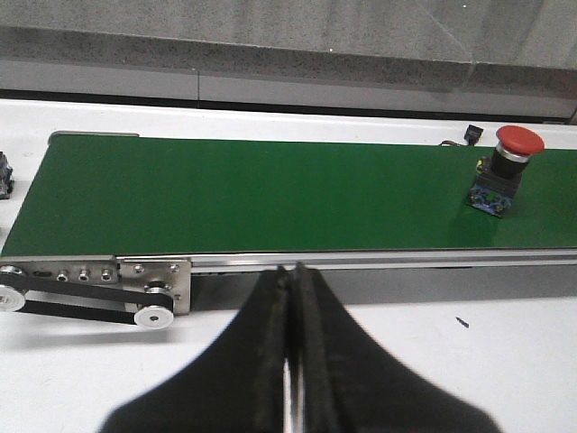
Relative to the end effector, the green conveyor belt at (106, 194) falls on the left.
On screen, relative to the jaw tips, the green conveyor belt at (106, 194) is higher.
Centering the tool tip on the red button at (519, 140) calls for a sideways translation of 0.206 m right.
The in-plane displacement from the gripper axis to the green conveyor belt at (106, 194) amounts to 0.146 m left and 0.053 m down.
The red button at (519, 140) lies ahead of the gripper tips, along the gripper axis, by 0.285 m.
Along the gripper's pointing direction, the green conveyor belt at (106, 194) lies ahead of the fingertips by 0.248 m.
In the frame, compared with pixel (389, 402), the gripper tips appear higher.
